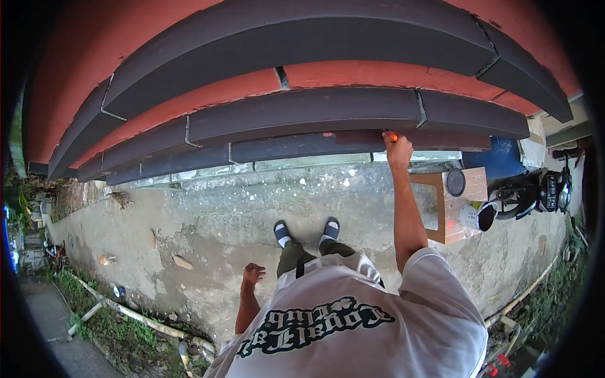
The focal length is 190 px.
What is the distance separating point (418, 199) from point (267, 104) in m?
1.427

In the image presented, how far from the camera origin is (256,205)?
5.027ft

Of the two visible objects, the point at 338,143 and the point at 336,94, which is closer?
the point at 336,94

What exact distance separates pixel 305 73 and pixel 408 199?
0.384 meters

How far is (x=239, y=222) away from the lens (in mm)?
1551

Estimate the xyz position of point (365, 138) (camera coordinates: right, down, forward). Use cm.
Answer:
(23.1, -19.0, 67.1)

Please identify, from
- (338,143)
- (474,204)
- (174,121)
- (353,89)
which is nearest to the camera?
(353,89)

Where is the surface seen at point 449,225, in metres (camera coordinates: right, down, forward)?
(0.896, 0.217, 0.914)

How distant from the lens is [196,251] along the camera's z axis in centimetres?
160.9

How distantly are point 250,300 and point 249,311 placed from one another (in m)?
0.059

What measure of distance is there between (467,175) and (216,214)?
1.960 m

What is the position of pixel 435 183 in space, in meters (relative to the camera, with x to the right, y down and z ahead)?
(0.842, -0.041, 1.024)

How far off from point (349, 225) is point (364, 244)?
205mm

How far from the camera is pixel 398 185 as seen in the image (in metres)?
0.475

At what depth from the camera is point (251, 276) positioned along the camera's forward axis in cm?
64.0

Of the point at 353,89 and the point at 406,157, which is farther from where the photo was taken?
the point at 406,157

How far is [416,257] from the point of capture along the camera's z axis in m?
0.322

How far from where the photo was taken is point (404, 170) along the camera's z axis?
0.489 metres

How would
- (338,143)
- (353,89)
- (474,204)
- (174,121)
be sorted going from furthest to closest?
(474,204)
(338,143)
(174,121)
(353,89)

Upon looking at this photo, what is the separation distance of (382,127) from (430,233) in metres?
0.904

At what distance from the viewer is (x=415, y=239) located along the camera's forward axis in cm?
37.3

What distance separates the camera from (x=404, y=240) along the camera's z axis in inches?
15.39
